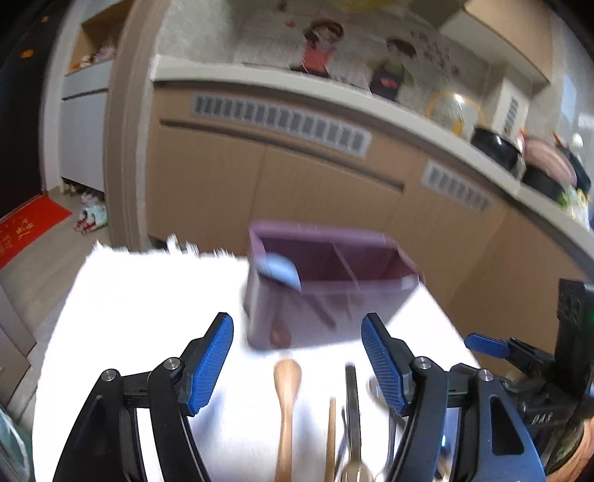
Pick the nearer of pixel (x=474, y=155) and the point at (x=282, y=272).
The point at (x=282, y=272)
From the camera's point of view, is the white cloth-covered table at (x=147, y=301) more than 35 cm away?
No
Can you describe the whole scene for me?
A table with a white cover stands in a kitchen, with a purple divided container and several utensils on it. Black gripper fingers with blue pads reach in from the bottom of the view. Behind the table are tan cabinets and a pale counter with pots on it, and a red mat lies on the floor to the left.
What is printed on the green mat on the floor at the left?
The mat is red, with yellowish markings.
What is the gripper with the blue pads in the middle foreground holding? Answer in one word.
Nothing
